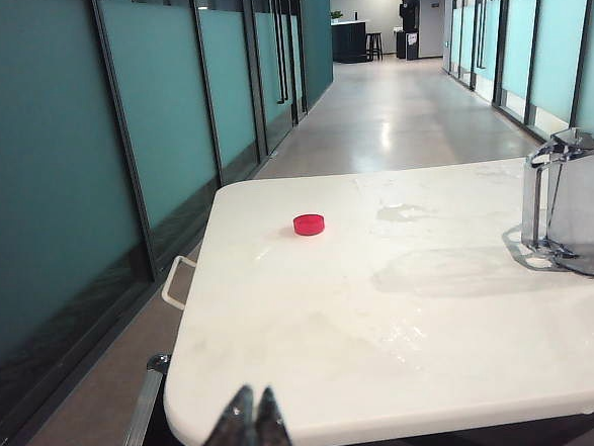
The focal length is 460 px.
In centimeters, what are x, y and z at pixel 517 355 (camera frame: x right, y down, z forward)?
(13.5, 8.1, 28.2)

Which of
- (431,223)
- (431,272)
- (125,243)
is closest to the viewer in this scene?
(431,272)

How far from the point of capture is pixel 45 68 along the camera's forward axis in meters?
1.466

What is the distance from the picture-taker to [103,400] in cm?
142.4

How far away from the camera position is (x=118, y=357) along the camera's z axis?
1615 millimetres

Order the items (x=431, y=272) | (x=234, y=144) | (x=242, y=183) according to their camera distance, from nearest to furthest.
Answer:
1. (x=431, y=272)
2. (x=242, y=183)
3. (x=234, y=144)

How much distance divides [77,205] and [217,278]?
1.374 m

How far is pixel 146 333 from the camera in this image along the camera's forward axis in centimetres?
173.6

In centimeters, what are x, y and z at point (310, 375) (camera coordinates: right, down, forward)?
(0.8, 9.3, 28.0)

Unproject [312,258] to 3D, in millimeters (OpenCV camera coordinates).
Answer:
(14, 33, 422)

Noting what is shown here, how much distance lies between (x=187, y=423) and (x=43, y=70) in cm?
152.5

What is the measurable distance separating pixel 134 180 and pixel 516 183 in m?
1.662

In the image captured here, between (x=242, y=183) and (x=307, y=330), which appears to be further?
(x=242, y=183)

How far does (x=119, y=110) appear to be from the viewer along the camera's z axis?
6.068 feet

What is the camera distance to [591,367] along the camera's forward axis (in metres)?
0.267

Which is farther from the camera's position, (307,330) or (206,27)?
(206,27)

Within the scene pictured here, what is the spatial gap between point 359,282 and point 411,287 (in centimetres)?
4.1

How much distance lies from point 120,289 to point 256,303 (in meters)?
1.625

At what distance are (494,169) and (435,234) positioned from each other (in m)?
0.239

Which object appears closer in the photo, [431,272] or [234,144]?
[431,272]

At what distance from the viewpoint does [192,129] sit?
2582mm

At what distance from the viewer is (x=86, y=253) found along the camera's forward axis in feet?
5.344

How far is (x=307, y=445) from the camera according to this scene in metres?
0.246
